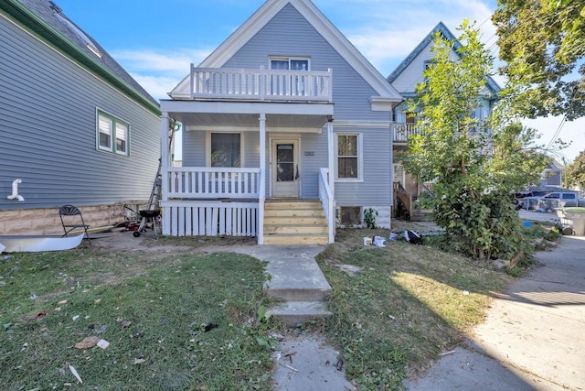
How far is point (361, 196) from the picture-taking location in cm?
959

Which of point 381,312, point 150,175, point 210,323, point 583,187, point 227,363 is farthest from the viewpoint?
point 583,187

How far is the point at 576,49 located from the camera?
435 cm

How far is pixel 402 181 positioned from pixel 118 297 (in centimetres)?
1387

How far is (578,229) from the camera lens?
10117 millimetres

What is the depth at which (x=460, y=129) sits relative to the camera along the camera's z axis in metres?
5.91

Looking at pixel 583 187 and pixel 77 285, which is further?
pixel 583 187

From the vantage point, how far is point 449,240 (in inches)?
253

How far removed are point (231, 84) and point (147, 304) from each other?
5.98 metres

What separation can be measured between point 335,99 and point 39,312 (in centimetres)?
890

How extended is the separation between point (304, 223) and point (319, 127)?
3.53 m

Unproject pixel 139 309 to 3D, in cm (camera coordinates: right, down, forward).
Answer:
(-156, 115, 283)

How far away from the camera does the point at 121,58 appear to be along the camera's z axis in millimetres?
11969

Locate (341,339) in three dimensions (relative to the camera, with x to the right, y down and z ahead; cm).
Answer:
(47, 139, 269)

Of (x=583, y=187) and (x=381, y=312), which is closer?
(x=381, y=312)

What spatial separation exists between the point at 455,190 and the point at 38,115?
977 centimetres

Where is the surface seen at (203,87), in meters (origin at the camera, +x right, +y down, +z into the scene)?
(-2.32, -2.81, 7.24)

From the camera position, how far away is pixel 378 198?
31.5 feet

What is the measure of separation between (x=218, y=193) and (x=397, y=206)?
9.07 meters

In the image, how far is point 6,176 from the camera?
5.90 meters

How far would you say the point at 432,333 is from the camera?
2.95 metres

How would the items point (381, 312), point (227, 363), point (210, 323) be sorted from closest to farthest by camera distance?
1. point (227, 363)
2. point (210, 323)
3. point (381, 312)

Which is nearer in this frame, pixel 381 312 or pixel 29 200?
pixel 381 312
